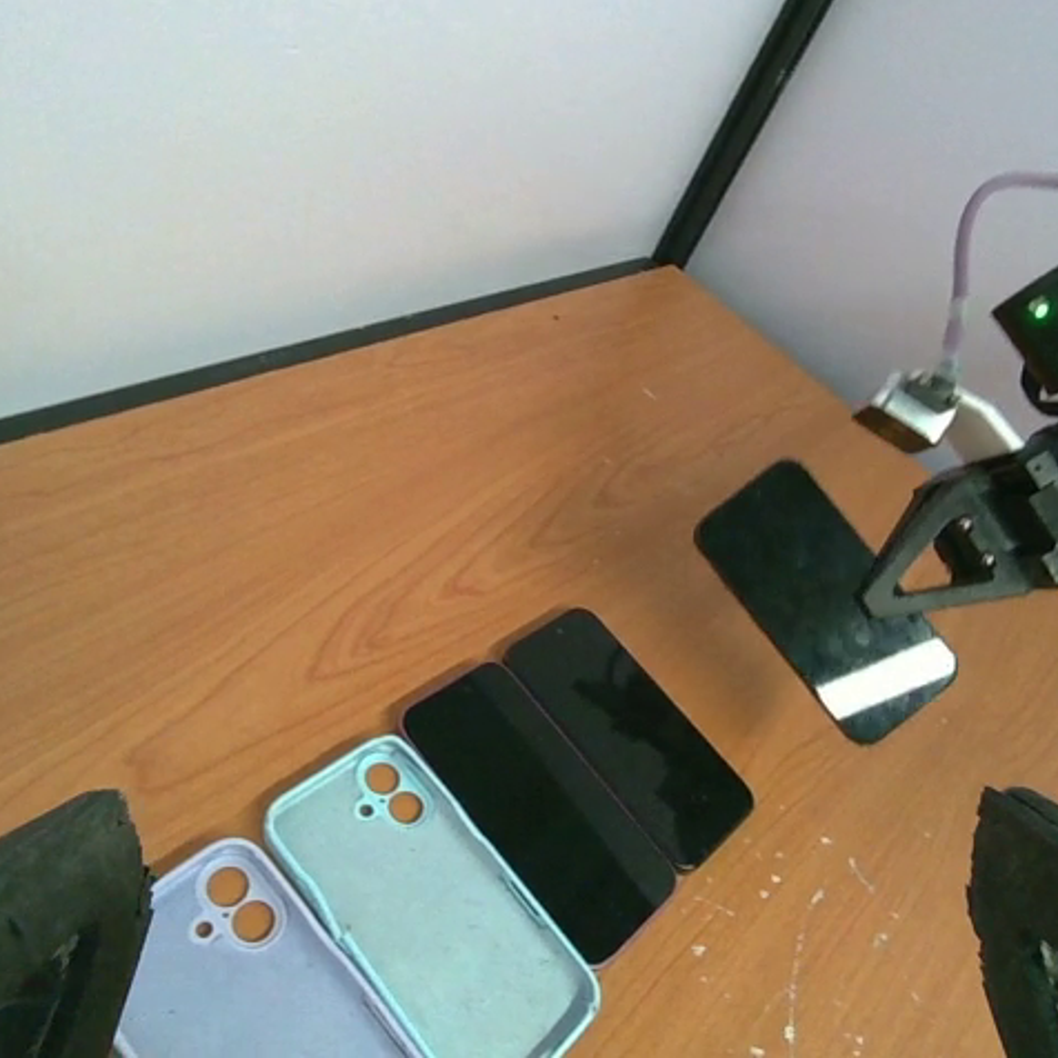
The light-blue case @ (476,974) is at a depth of 0.35 meters.
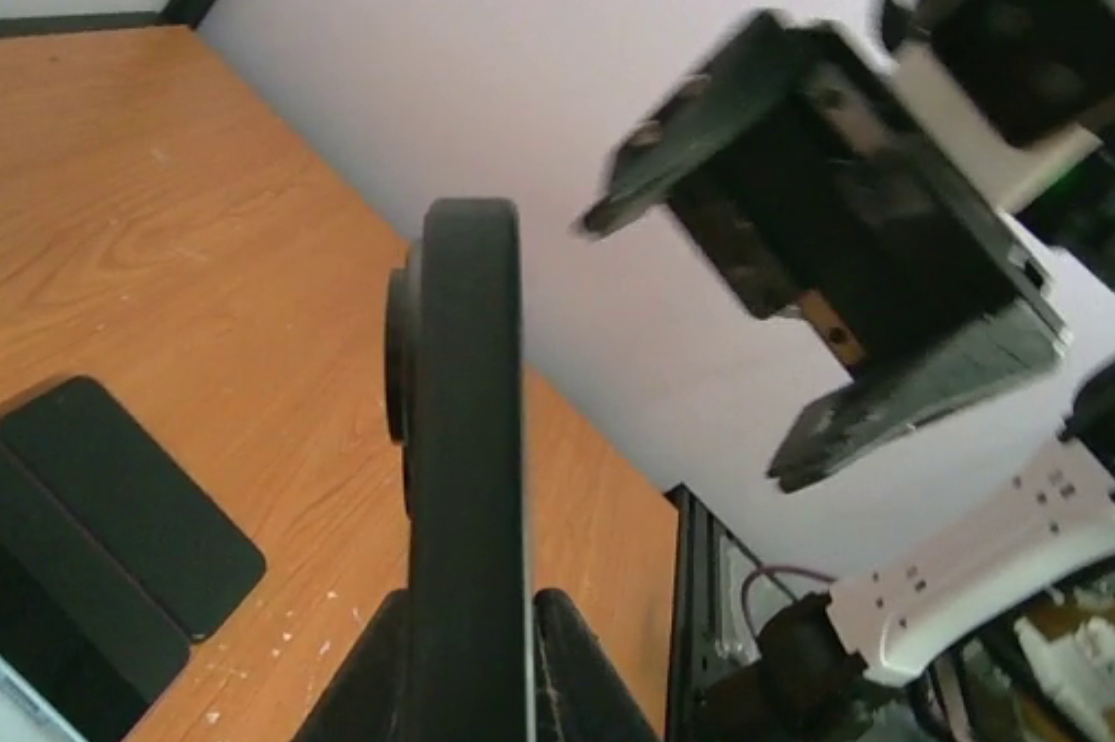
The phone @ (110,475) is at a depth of 0.43 meters.
